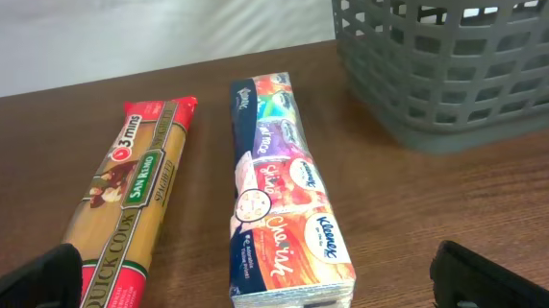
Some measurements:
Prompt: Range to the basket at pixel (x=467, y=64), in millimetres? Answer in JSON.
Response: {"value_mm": 236}

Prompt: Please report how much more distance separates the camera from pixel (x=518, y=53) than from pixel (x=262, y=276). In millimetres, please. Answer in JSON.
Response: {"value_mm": 51}

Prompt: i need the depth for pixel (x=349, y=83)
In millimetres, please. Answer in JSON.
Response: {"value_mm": 430}

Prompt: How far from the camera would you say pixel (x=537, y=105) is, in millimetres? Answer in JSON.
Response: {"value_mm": 287}

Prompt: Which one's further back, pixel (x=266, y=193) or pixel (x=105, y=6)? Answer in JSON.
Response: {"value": "pixel (x=105, y=6)"}

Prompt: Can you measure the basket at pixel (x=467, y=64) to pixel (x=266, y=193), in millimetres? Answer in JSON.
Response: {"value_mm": 182}

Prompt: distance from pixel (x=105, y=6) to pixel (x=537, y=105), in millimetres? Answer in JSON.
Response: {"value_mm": 584}

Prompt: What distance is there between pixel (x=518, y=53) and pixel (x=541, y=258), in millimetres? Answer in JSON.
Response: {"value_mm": 154}

